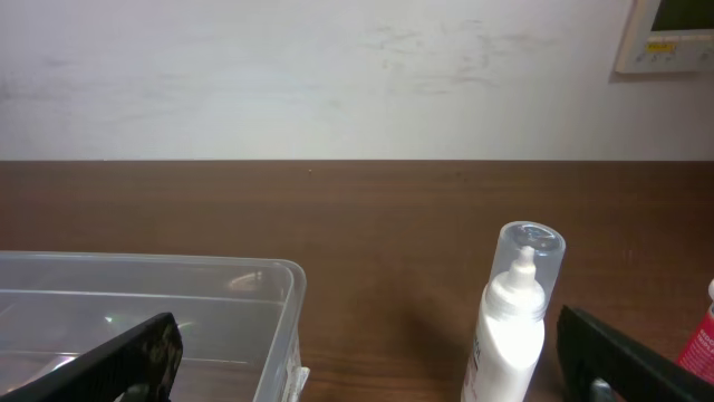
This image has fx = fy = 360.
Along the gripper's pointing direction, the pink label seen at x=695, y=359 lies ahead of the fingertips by five centimetres.
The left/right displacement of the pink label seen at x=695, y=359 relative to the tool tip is fifteen centimetres to the right.
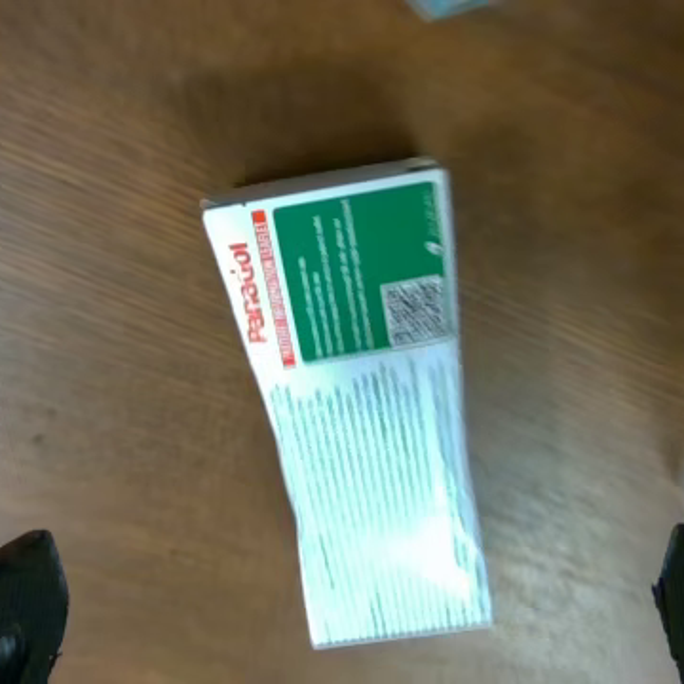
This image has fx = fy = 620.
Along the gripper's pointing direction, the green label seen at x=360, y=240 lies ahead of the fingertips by five centimetres.
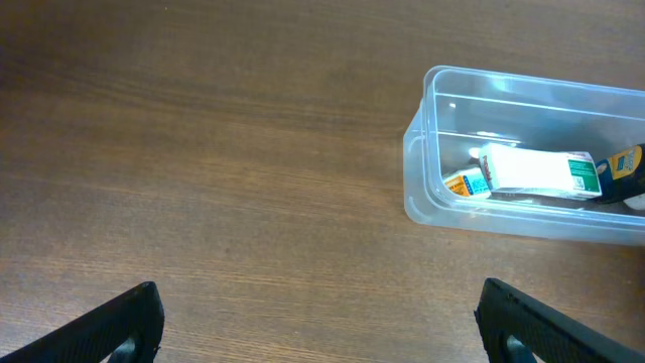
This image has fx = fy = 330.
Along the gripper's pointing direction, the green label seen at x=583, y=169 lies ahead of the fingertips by twenty-five centimetres.
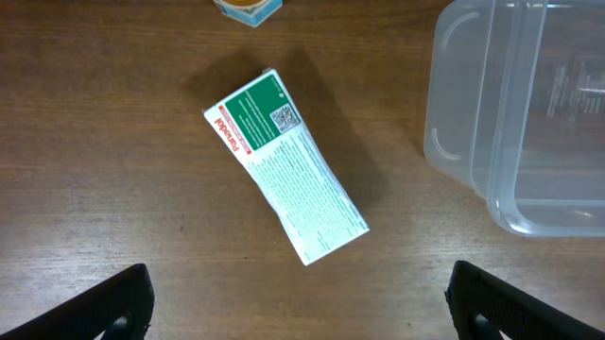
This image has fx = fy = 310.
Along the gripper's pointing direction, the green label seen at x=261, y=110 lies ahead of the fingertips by eleven centimetres.
